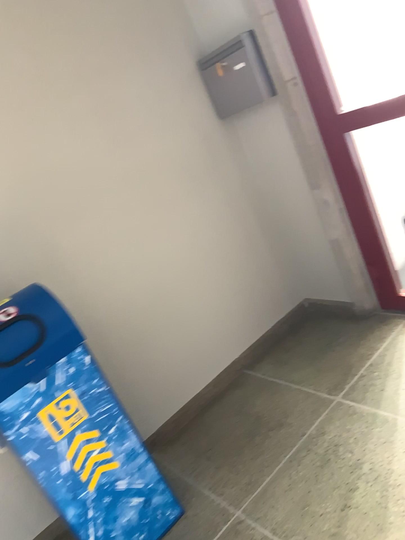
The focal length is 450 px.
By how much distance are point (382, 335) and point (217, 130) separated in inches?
55.7

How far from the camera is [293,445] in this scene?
1.91 meters

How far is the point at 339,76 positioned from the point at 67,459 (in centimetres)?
246

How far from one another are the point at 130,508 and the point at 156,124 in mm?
1744

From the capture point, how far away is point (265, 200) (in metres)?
2.70

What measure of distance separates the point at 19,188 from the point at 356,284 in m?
1.80

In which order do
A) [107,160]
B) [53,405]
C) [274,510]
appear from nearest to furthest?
[53,405]
[274,510]
[107,160]

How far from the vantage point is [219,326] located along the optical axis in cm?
256

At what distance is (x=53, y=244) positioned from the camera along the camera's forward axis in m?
2.01

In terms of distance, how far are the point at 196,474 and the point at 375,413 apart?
82cm

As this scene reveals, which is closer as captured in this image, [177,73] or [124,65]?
[124,65]

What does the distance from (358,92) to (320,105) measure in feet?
5.76

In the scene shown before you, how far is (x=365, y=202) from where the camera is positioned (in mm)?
2279

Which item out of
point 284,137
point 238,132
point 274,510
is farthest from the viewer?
point 238,132

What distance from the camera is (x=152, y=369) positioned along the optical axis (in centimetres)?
231

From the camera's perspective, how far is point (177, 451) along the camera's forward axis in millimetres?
2182

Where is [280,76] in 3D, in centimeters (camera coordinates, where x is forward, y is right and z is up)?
(217, 37, 92)

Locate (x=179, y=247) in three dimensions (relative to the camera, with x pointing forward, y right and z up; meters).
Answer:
(2.39, -0.13, 0.11)

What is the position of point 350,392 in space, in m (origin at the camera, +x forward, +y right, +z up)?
(2.05, 0.67, -0.56)

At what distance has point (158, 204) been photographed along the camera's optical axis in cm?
231

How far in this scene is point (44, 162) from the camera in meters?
1.98

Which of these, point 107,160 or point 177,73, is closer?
point 107,160

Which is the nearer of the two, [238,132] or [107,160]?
[107,160]
